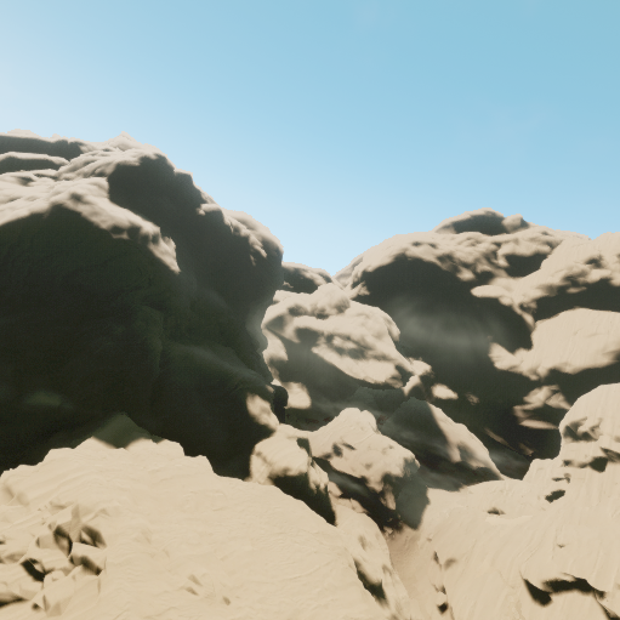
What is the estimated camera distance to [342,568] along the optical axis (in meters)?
28.5

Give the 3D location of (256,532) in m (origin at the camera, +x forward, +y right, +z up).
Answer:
(28.67, -3.68, -15.44)

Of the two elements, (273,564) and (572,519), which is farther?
(572,519)

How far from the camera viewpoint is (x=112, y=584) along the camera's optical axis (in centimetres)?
1824

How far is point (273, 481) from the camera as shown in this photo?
40104mm

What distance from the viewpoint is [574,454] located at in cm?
5503

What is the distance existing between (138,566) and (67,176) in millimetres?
45960

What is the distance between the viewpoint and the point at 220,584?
2196cm

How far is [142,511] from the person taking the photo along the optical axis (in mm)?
24009

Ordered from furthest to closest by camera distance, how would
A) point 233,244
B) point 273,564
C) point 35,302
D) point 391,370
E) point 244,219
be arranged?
point 391,370 > point 244,219 > point 233,244 > point 35,302 > point 273,564

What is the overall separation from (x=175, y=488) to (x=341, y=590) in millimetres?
12951

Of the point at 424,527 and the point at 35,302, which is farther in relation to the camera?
the point at 424,527

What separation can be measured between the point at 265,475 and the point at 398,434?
151 ft

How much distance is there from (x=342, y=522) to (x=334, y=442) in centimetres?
1837

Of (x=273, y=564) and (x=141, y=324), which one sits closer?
(x=273, y=564)

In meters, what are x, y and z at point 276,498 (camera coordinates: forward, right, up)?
(33.63, -2.75, -15.45)

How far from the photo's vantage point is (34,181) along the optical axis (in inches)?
1845

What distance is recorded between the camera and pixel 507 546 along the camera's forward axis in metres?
43.8

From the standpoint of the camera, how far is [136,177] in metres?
49.6

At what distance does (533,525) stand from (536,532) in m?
3.53

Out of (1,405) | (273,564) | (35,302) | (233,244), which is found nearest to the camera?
(273,564)

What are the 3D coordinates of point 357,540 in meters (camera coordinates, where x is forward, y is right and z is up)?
(39.75, 4.74, -22.46)

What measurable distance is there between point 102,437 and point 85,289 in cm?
1538
